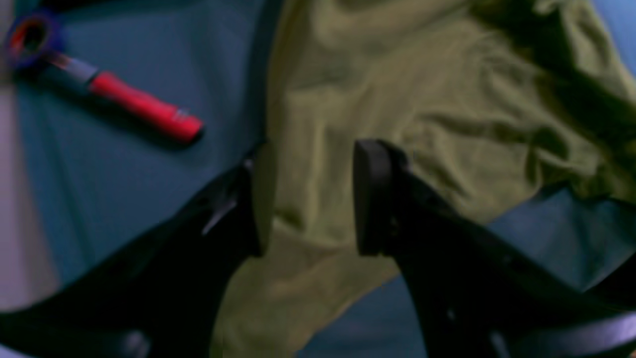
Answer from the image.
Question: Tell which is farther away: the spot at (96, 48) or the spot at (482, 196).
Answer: the spot at (482, 196)

